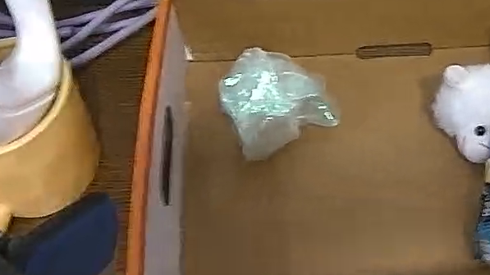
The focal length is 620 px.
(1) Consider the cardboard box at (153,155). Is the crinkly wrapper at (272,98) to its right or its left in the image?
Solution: Right.
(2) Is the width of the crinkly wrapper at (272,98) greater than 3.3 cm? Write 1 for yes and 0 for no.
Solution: 1
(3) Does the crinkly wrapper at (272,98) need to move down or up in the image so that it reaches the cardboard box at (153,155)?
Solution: Down.
